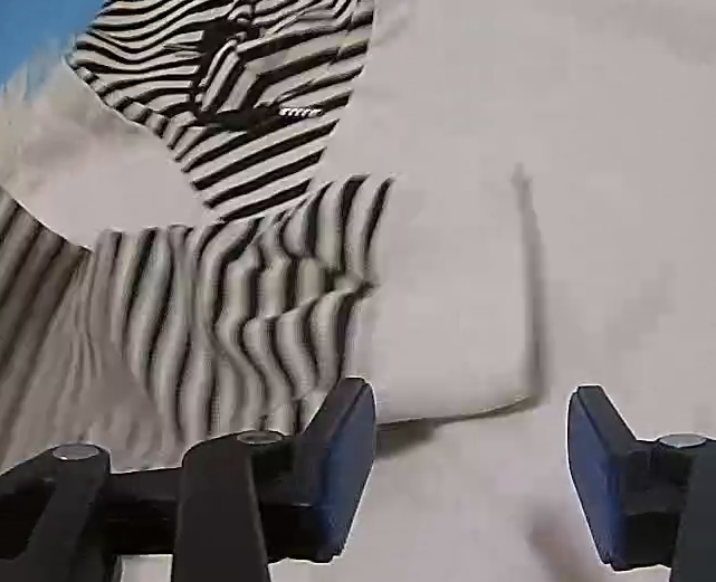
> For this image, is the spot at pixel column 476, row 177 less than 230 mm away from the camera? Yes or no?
No.
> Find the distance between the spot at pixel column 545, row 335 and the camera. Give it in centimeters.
28.1 cm.
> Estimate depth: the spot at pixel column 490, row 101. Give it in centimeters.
35.3 cm.
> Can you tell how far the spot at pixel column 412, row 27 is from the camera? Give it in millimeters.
402 mm.
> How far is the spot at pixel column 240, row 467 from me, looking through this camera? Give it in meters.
0.095 m.
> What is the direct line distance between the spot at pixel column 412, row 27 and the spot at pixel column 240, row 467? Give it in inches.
13.6 in.
